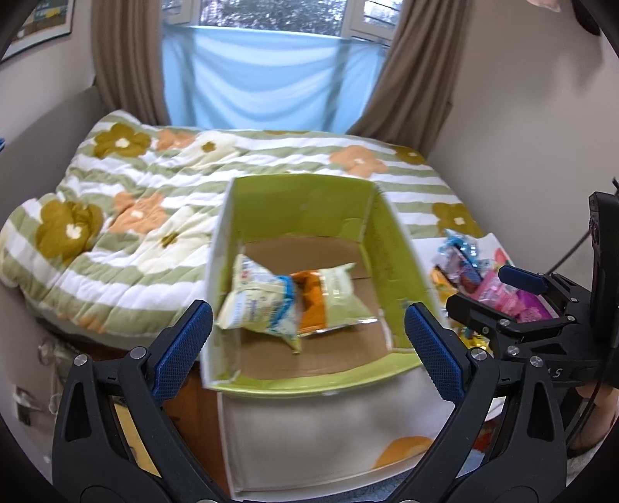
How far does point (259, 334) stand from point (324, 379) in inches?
4.21

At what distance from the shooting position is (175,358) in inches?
2.78

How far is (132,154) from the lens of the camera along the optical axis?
0.753 m

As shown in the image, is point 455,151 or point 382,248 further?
point 455,151

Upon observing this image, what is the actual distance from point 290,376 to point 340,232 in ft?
0.886

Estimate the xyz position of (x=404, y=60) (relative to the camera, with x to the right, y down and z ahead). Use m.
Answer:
(0.514, -0.950, 0.946)

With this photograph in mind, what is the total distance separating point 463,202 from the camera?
3.640ft

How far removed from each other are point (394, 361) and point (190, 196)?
0.771 meters

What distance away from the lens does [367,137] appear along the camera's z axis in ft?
4.513

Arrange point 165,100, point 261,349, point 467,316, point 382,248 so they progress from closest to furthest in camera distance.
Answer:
point 467,316, point 261,349, point 382,248, point 165,100

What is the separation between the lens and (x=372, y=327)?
12.98 inches

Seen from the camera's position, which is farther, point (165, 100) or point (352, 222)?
point (165, 100)

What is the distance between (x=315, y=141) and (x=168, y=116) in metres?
0.912

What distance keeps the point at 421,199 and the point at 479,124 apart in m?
0.608

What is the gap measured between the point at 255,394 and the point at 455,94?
1.601 metres

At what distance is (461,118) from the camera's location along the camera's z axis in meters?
1.036

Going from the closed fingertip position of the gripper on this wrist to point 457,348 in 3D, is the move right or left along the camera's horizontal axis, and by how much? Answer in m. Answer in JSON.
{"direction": "right", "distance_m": 0.055}

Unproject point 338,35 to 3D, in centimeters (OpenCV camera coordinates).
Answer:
(16.8, -117.1, 100.4)

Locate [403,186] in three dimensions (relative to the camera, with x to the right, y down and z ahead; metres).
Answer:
(0.421, -0.228, 0.990)

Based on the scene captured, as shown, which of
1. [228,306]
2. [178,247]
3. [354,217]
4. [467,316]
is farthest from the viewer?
[178,247]

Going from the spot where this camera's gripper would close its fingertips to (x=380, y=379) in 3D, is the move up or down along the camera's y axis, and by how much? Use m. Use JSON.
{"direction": "down", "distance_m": 0.092}

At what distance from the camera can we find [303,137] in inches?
43.52

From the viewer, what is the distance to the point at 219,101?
3.923 ft

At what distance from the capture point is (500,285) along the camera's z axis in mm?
331

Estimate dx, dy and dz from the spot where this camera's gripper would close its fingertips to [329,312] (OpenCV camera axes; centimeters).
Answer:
(2.6, 6.3, 16.7)

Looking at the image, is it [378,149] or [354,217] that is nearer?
[354,217]

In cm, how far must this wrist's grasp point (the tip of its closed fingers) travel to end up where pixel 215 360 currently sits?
13.5
